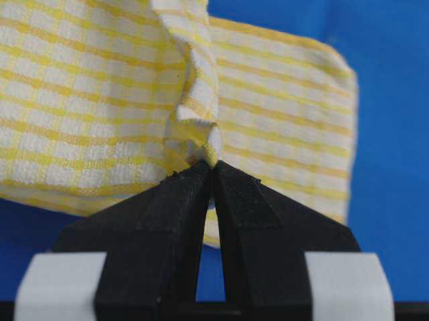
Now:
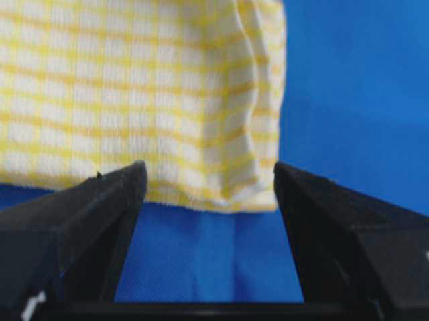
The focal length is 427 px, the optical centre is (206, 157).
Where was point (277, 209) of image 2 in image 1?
hidden
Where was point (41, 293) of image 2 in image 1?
on the gripper
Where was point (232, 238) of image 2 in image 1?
hidden
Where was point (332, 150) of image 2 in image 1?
[396, 214]
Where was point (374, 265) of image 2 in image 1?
on the gripper
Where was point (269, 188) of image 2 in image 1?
hidden
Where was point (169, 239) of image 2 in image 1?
hidden
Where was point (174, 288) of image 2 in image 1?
out of view
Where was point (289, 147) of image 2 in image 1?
[357, 208]
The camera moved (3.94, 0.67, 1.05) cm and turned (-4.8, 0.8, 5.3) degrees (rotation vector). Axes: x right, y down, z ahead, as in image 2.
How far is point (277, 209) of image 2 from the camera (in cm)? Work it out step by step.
Match in image 1: hidden, so can't triangulate
Estimated depth ≈ 23.3 cm
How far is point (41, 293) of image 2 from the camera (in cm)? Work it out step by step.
Match in image 1: it moves with the camera, so can't triangulate
Estimated depth ≈ 8.8 cm
